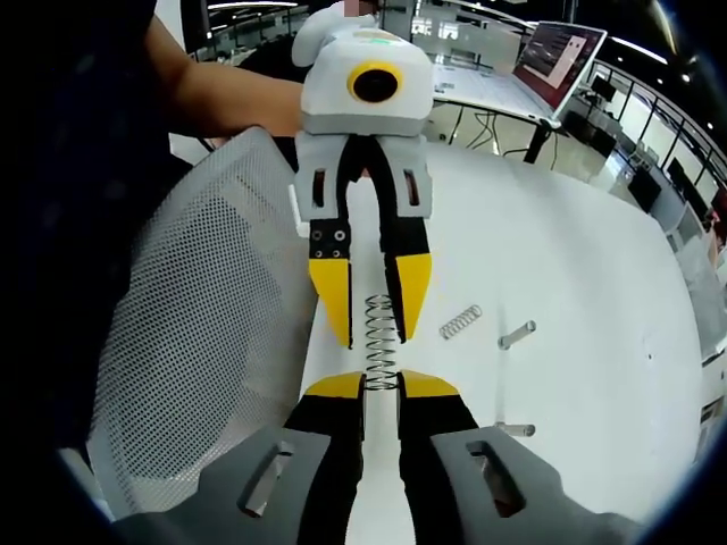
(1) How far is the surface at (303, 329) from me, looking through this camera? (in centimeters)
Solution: 26.7 cm.
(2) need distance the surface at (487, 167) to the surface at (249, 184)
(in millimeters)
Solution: 438 mm.
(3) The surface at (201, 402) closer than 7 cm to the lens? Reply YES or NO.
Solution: NO.
